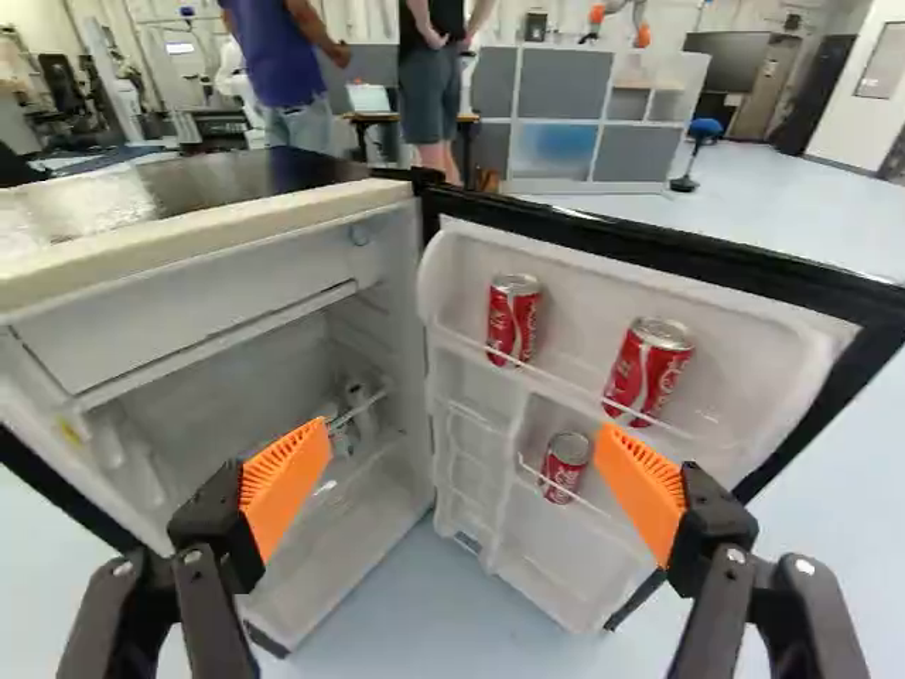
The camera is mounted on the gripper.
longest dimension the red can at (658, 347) about 8.9 cm
